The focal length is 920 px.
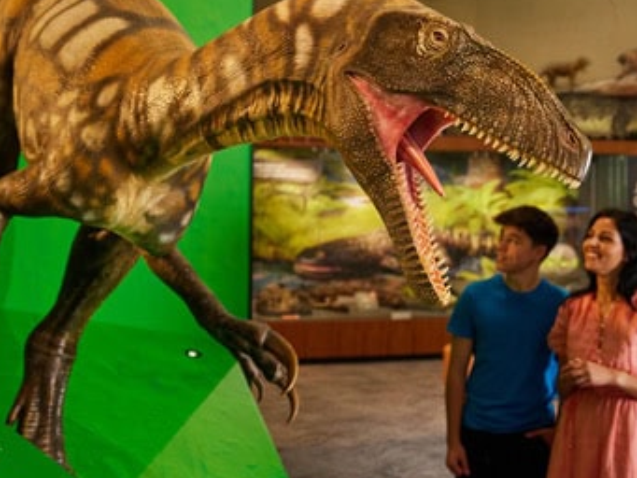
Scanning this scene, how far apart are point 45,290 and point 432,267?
6.31ft

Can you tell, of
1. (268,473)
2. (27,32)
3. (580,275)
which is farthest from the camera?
(580,275)

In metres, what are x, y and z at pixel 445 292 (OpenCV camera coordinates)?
(0.14, 0.06, 1.05)

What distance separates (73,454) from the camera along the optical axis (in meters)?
1.95

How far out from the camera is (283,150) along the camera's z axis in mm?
9057

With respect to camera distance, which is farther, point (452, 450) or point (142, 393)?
point (452, 450)

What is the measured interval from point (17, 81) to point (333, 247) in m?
7.69

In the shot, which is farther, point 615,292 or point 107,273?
point 615,292

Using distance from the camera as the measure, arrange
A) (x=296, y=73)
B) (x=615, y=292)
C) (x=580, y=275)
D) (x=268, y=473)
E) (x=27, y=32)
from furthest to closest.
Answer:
(x=580, y=275)
(x=615, y=292)
(x=268, y=473)
(x=27, y=32)
(x=296, y=73)

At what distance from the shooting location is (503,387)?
2.93 meters

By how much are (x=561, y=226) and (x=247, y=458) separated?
8069mm

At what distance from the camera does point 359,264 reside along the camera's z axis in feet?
30.8

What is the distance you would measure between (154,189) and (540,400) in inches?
72.9

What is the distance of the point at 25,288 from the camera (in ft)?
8.77

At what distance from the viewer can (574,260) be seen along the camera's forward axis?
9994 mm

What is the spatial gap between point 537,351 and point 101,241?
65.9 inches

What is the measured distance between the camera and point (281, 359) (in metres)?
1.81

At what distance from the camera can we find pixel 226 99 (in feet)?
4.02

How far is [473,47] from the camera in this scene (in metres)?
1.02

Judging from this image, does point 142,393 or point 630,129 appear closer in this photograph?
point 142,393

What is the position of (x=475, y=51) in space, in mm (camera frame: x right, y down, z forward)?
(178, -213, 1024)

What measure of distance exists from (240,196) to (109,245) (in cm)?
145

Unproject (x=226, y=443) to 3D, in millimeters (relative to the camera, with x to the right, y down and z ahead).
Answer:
(-225, 505, 2355)
